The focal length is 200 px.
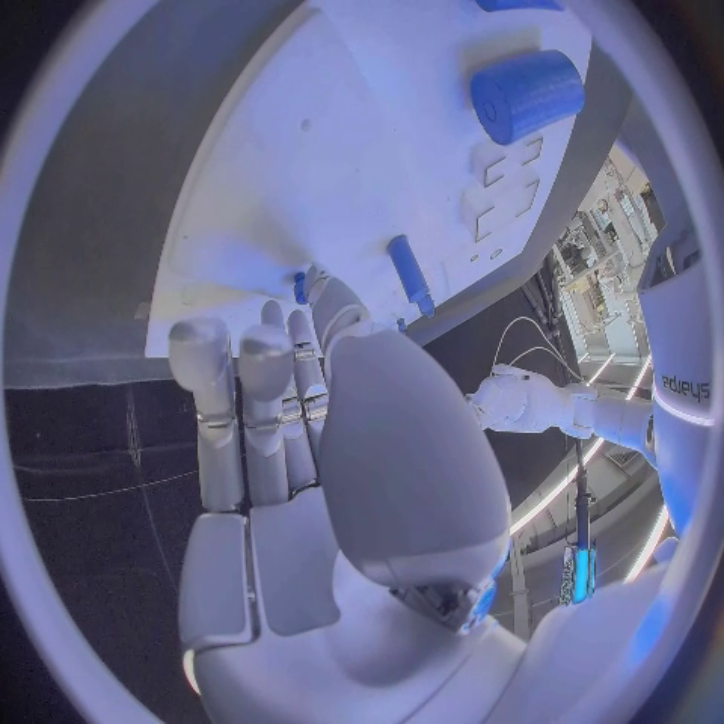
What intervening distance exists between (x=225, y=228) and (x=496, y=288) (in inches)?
23.41

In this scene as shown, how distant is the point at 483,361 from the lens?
684mm

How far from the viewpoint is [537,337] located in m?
0.576

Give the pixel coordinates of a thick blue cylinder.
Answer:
[525,94]

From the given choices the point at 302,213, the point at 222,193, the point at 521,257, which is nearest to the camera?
the point at 222,193

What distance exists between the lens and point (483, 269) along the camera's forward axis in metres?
0.271

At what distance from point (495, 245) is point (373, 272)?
0.569 feet

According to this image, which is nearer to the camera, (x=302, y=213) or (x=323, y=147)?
(x=323, y=147)

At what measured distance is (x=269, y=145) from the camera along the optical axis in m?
0.064

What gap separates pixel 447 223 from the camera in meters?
0.155

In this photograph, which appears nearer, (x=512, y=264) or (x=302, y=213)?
(x=302, y=213)

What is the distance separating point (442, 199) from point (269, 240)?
12.7 centimetres

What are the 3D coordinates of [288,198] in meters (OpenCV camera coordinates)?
(-0.035, -0.069, 0.092)

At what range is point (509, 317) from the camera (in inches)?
24.84

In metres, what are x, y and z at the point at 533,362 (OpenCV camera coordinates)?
(0.666, 0.005, 0.588)

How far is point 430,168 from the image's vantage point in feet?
0.329

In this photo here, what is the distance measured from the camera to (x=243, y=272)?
124 mm

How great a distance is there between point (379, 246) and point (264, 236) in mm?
91
